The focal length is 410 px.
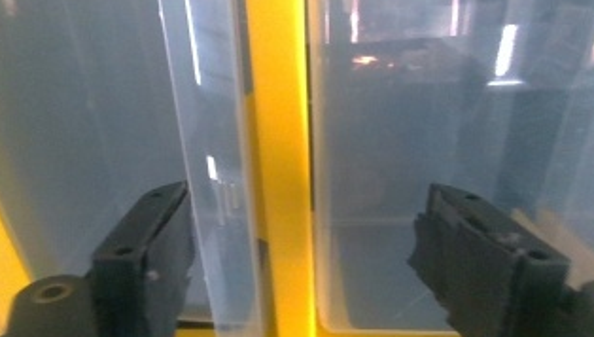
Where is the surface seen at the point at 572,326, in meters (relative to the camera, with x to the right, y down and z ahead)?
(0.043, 0.025, 0.066)

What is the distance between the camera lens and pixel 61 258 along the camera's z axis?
0.124m

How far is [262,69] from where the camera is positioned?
0.295ft

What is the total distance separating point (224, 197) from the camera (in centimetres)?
10.1

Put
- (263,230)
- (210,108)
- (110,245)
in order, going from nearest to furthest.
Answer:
(110,245) → (210,108) → (263,230)

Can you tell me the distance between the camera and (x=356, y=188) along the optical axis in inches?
4.57

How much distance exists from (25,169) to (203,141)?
59 millimetres

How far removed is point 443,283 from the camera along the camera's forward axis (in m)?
0.091

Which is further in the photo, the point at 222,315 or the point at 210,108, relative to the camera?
the point at 222,315

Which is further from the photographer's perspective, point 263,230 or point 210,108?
point 263,230

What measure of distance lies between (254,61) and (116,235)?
46mm

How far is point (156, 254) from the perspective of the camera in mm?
73

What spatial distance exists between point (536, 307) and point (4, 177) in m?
0.133

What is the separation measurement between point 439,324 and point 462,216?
58 mm

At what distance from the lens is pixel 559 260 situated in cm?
6.8

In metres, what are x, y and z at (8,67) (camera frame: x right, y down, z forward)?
(-0.074, -0.026, 0.100)

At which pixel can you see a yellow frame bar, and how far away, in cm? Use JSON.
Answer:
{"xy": [277, 154], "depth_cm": 9.9}

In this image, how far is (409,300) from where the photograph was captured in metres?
0.125
